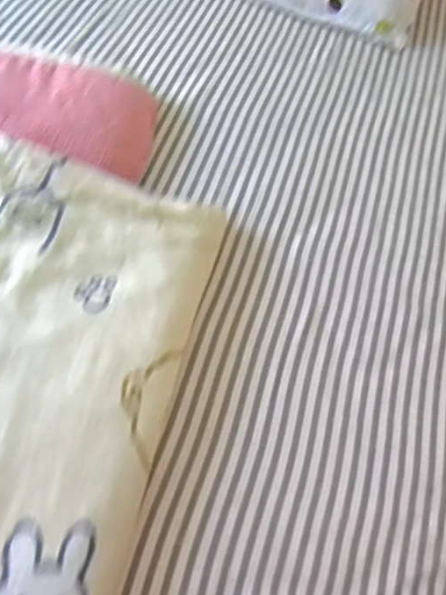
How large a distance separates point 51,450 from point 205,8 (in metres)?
0.88

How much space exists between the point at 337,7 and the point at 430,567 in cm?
91.5

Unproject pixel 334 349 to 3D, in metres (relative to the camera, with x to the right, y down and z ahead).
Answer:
(0.142, 0.066, 0.770)

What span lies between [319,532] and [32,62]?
73.8 centimetres

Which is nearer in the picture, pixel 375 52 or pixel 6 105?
pixel 6 105

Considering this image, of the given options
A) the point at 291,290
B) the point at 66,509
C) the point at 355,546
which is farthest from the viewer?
the point at 291,290

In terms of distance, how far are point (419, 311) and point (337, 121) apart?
364 millimetres

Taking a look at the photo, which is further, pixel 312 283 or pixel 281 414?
pixel 312 283

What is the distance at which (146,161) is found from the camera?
84.3 cm

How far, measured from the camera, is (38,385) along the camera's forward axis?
0.65m

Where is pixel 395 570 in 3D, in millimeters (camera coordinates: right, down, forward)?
(181, 286, 650)

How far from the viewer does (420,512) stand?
26.93 inches

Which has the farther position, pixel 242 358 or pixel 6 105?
pixel 6 105

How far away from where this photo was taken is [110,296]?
69.8 cm

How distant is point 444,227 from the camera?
2.900 ft

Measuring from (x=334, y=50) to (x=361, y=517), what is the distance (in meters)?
0.79

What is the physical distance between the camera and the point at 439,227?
2.899 feet

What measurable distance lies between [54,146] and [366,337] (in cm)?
48.1

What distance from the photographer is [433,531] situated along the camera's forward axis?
68.1 centimetres

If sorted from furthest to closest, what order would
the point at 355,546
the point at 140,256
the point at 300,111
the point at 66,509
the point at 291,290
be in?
the point at 300,111 → the point at 291,290 → the point at 140,256 → the point at 355,546 → the point at 66,509

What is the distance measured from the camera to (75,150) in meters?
0.79

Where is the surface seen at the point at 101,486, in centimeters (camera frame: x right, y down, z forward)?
(-11.9, 18.3, 59.6)

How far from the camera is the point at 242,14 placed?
1113 mm
